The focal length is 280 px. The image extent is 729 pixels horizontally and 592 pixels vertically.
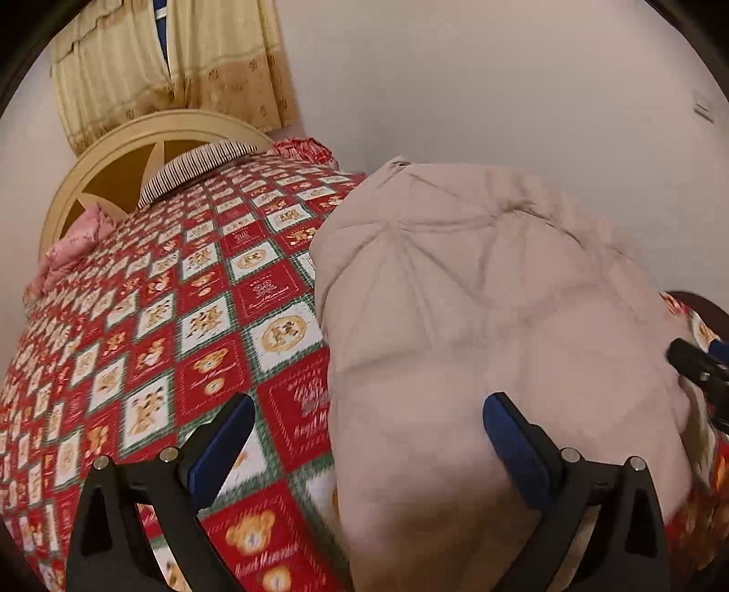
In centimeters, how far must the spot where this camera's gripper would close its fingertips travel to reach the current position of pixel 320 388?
11.4

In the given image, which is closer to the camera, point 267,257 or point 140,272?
point 267,257

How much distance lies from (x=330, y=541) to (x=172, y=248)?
2.089 ft

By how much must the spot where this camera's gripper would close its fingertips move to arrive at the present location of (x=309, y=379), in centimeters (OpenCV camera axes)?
(-5.0, 2.5, 11.0)

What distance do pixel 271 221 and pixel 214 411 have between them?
1.257 ft

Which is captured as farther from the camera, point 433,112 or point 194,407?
point 433,112

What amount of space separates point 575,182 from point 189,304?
1.286 m

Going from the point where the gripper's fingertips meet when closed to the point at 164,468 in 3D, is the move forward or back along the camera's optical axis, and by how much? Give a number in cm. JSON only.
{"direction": "back", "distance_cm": 7.7}

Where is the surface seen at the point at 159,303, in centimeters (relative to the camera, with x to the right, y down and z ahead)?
(-33.8, -1.4, 36.5)

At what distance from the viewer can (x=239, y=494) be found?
16.5cm

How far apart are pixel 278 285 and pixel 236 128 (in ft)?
4.893

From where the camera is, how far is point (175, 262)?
0.462 metres

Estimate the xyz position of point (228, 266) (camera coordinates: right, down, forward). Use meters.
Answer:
(-0.224, -0.075, 0.408)

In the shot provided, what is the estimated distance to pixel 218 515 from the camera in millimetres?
150

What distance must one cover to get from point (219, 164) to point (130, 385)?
1.168 meters

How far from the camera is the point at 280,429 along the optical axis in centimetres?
20.7

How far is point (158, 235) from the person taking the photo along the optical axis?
616 millimetres

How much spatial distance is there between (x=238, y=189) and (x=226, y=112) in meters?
0.963

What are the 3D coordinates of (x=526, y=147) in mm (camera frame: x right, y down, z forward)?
(681, -706, 895)

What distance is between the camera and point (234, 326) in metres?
0.303

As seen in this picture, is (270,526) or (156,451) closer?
(270,526)

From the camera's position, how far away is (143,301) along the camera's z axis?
37.8 cm

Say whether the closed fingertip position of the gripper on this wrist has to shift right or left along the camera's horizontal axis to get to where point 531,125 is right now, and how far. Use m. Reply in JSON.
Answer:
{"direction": "right", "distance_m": 0.678}

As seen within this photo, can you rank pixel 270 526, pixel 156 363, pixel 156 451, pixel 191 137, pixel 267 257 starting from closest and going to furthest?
pixel 270 526 → pixel 156 451 → pixel 156 363 → pixel 267 257 → pixel 191 137

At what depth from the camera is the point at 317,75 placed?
1.315 meters

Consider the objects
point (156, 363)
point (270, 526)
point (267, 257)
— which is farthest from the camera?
point (267, 257)

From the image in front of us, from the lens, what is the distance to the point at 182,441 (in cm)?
19.8
